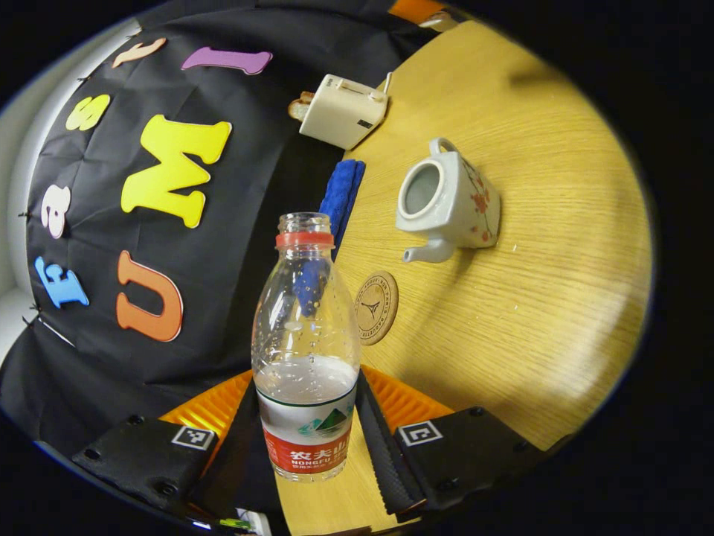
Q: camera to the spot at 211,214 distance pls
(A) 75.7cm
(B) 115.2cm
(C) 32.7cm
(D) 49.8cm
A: (D) 49.8cm
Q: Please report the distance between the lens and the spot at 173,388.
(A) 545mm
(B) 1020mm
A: (A) 545mm
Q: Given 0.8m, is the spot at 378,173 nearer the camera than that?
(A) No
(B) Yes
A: (B) Yes
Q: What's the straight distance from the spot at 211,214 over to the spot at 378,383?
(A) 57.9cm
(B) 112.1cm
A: (A) 57.9cm
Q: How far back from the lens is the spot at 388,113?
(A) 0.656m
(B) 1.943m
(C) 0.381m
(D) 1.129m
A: (C) 0.381m
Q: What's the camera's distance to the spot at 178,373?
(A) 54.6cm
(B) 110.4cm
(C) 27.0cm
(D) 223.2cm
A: (A) 54.6cm
